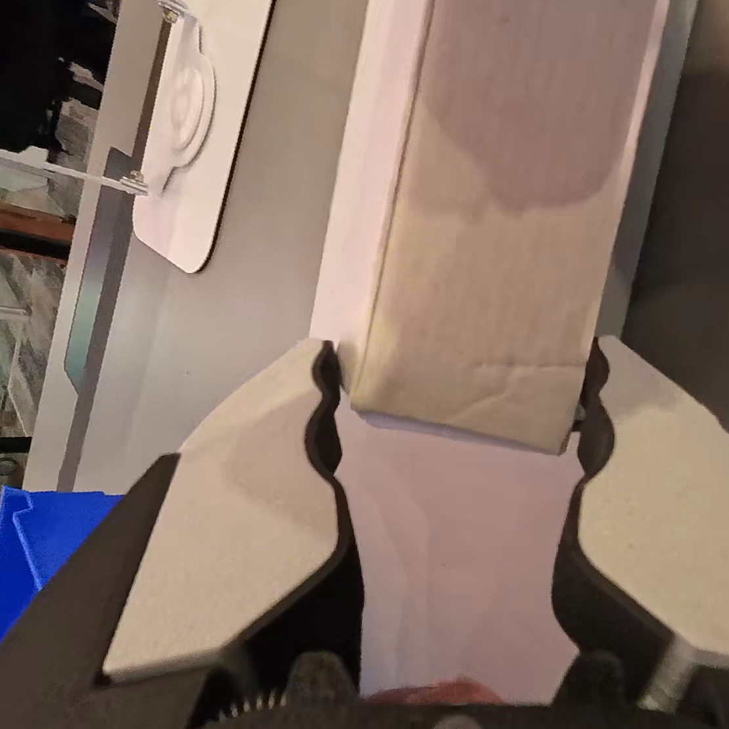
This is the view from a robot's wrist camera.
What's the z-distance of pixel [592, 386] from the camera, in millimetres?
109

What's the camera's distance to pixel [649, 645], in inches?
2

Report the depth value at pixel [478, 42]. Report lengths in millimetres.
106

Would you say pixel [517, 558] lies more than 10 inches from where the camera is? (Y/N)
N.

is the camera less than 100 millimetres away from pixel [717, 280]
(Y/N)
N.

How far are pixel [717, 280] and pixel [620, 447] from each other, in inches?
4

